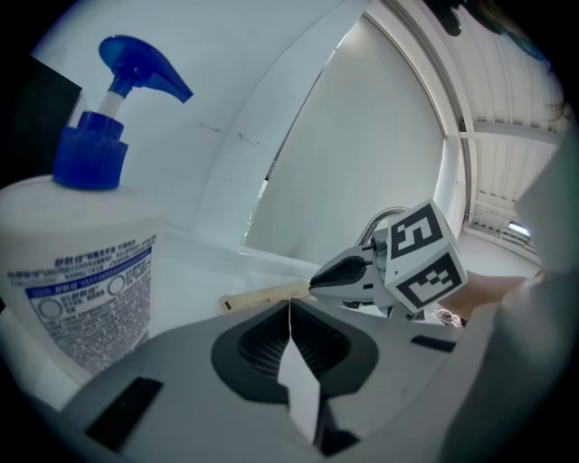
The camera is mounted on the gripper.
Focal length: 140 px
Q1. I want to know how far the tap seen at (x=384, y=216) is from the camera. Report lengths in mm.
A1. Relative to the camera, the tap seen at (x=384, y=216) sits at a depth of 276 millimetres.

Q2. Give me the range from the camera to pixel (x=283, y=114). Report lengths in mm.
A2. Looking through the camera, pixel (x=283, y=114) is about 214 millimetres away.

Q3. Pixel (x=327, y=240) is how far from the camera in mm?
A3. The scene depth at pixel (x=327, y=240) is 550 millimetres.

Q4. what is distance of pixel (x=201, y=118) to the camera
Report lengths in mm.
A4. The camera's distance to pixel (x=201, y=118) comes out to 168 millimetres.

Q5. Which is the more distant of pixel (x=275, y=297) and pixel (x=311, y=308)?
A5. Looking at pixel (x=275, y=297) and pixel (x=311, y=308), the one further back is pixel (x=275, y=297).

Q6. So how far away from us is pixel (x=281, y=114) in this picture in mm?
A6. Pixel (x=281, y=114) sits 213 millimetres from the camera.

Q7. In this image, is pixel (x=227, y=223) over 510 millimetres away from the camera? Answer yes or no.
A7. no

